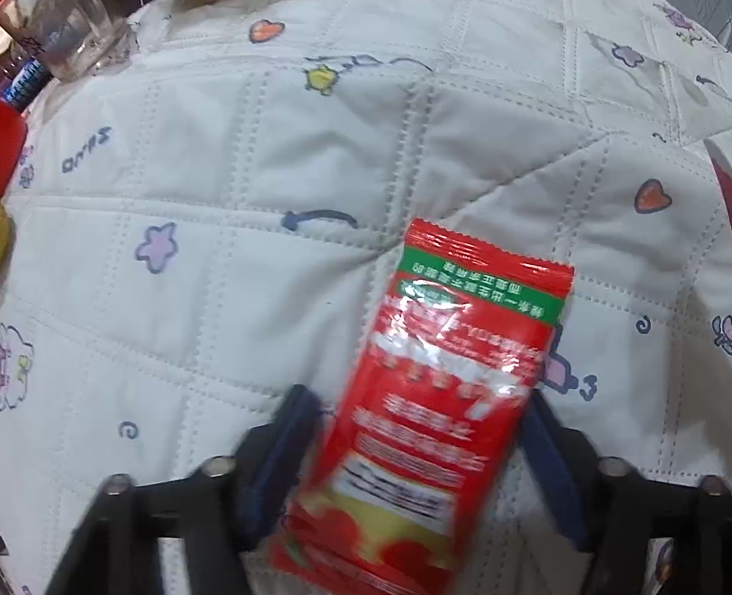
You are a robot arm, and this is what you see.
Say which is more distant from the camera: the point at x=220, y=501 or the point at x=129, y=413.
the point at x=129, y=413
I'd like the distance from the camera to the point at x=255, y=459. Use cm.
8.0 centimeters
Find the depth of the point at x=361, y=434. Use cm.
10.6 centimeters
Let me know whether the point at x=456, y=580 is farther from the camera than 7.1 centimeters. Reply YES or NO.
YES
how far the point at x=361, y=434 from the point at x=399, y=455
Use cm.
1.3 centimeters
